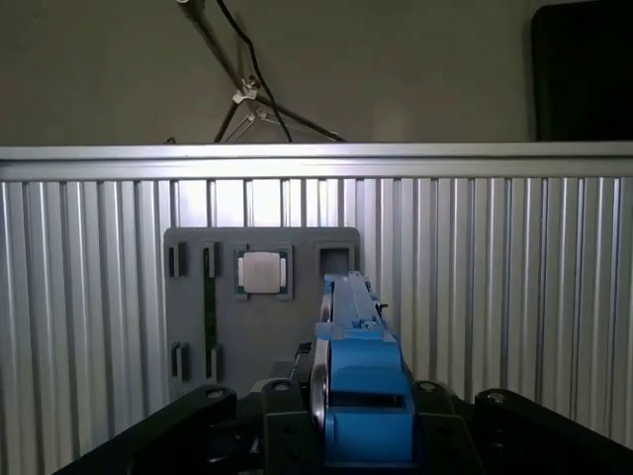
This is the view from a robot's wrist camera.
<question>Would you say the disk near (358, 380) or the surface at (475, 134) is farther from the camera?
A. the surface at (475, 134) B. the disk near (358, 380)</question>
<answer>A</answer>
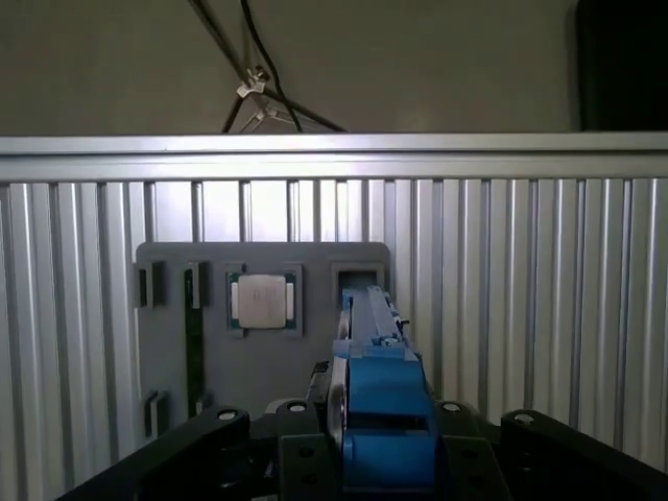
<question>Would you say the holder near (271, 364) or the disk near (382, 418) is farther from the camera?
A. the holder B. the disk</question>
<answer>A</answer>
